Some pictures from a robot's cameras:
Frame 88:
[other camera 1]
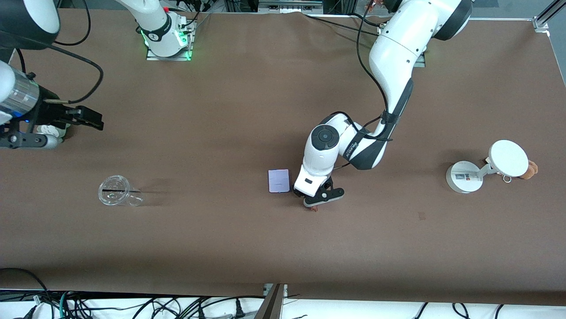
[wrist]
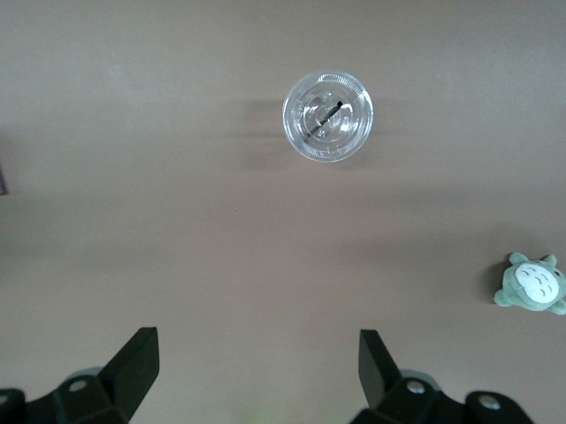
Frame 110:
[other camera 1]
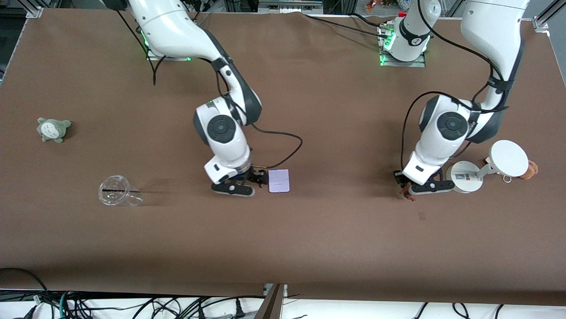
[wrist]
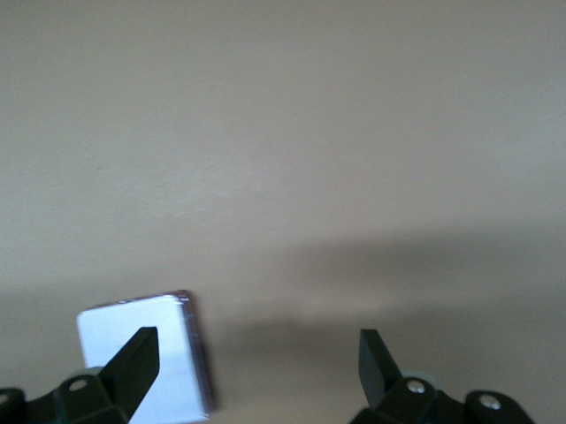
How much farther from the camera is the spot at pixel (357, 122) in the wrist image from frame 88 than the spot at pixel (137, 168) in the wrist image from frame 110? 13.2 centimetres
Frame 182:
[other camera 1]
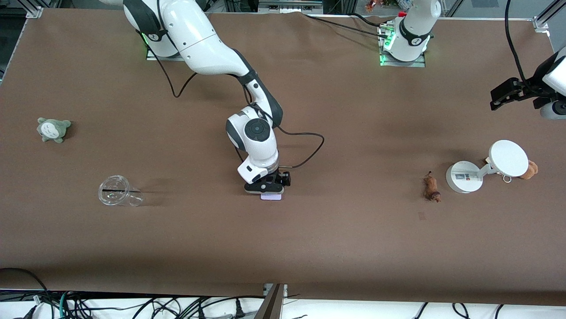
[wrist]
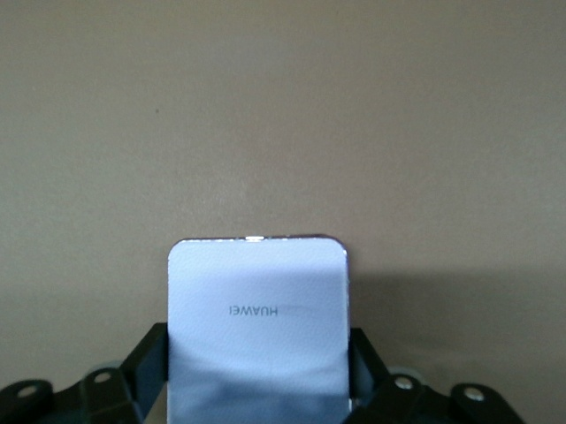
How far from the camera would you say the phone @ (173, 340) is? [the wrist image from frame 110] 22.3 centimetres
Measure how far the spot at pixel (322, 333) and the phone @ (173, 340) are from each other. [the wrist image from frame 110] 9.8 centimetres
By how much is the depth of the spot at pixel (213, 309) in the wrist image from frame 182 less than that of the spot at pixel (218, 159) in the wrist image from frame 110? 10.0 centimetres
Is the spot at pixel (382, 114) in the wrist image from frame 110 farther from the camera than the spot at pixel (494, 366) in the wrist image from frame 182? yes
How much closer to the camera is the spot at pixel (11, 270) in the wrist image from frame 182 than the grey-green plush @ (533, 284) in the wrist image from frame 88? 35.0 centimetres
